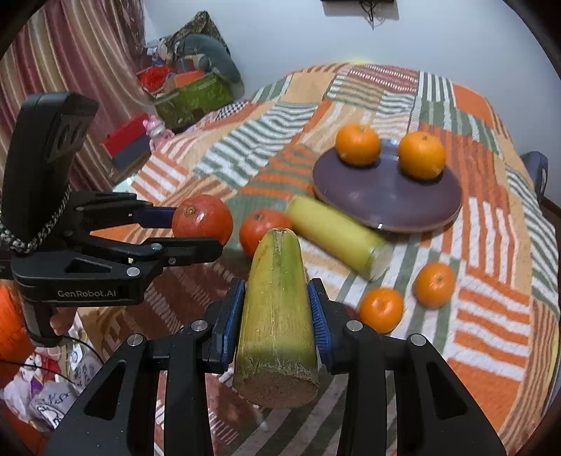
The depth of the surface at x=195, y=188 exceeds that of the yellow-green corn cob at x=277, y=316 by 22 cm.
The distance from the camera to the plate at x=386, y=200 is 22 cm.
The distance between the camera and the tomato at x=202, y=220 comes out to 14 cm.
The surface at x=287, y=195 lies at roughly 26 cm from the camera.
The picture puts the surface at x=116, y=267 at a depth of 8 cm.
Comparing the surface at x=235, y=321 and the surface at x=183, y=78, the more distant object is the surface at x=183, y=78.
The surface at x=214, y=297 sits 18 cm from the camera.
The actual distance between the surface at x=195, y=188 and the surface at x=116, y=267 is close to 24 cm.
